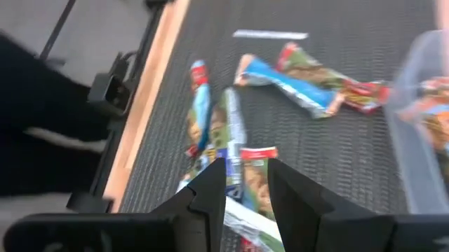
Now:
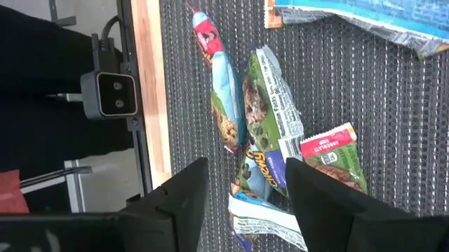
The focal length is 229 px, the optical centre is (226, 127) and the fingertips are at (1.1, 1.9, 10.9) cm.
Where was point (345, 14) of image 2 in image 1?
[278, 83]
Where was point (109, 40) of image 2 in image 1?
[126, 62]
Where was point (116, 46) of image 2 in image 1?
[128, 68]
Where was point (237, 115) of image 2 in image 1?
[203, 124]
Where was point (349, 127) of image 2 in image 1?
[274, 148]
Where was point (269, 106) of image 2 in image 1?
[227, 120]
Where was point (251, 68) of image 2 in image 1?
[222, 98]
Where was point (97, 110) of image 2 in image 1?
[100, 96]
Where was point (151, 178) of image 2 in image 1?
[109, 172]
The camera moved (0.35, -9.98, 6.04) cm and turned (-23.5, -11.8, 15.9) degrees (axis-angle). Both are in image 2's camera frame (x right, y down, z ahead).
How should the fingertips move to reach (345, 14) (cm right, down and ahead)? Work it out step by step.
In image 1: (278, 83)
Lens distortion: small
Corrected for the turn = (278, 83) rotated by (23.5, 11.8, -15.9) degrees = (314, -63)
Shift in y = -63 - 14 = -77 px
Pixels from centre = -63 - 127 = -190 px
Depth = (focal length × move down - pixels from centre × move ahead) / shift = (229 × (-9.98) - (-190) × 6.04) / (-77) = (-2285.42 - (-1147.6)) / (-77) = -1137.82 / (-77) = 14.8 cm
Right of the camera ≈ 7.8 cm
Down from the camera ≈ -7.5 cm
From the fingertips = (right, down, depth) - fingertips = (7.8, -7.5, 14.8) - (1.1, 1.9, 10.9) = (6.7, -9.4, 3.9) cm
Would the fingertips close on that exact spot? no
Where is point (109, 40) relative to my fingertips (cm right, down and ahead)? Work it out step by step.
In image 1: (126, 62)
Lens distortion: small
Corrected for the turn = (126, 62) rotated by (23.5, 11.8, -15.9) degrees = (135, -18)
Shift in y = -18 - 40 = -58 px
Pixels from centre = -18 - 127 = -145 px
Depth = (focal length × move down - pixels from centre × move ahead) / shift = (229 × (-9.98) - (-145) × 6.04) / (-58) = (-2285.42 - (-875.8)) / (-58) = -1409.62 / (-58) = 24.3 cm
Right of the camera ≈ -12.6 cm
Down from the camera ≈ -9.4 cm
From the fingertips = (right, down, depth) - fingertips = (-12.6, -9.4, 24.3) - (1.1, 1.9, 10.9) = (-13.7, -11.3, 13.4) cm
Would the fingertips close on that exact spot? no
